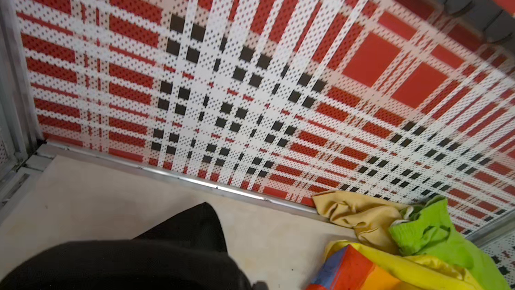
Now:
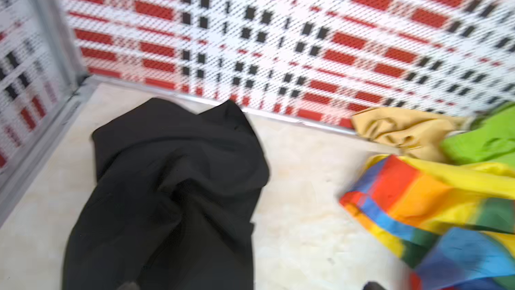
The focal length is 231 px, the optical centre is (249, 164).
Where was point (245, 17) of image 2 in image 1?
[221, 110]
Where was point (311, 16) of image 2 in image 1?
[281, 117]
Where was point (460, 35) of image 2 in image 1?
[399, 145]
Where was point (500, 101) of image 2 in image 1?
[431, 193]
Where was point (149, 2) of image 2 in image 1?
[126, 87]
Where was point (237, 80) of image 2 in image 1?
[208, 158]
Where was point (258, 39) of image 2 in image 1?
[231, 129]
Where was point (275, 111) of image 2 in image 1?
[243, 187]
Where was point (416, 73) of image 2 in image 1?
[366, 168]
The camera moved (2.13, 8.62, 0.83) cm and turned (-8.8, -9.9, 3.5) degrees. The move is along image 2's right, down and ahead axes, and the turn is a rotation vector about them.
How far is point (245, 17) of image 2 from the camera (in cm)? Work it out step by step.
Same point in image 1: (221, 110)
Lens distortion: small, but non-square pixels can throw off triangulation
Depth ≈ 41.7 cm
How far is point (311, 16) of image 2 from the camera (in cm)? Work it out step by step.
Same point in image 1: (281, 117)
Lens distortion: small, but non-square pixels can throw off triangulation
Depth ≈ 41.4 cm
